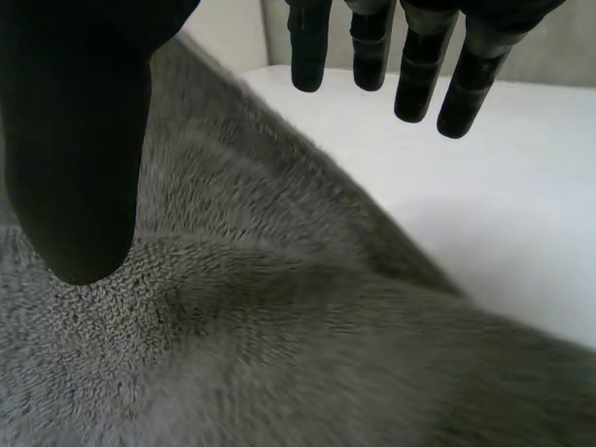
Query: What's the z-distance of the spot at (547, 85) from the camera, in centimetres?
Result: 53 cm
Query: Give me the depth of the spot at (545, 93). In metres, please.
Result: 0.50 m
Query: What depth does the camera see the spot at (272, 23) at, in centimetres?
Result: 87 cm
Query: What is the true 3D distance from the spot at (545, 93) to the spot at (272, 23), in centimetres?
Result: 60 cm
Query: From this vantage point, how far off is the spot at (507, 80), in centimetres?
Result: 57 cm
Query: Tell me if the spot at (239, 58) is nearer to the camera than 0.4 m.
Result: no
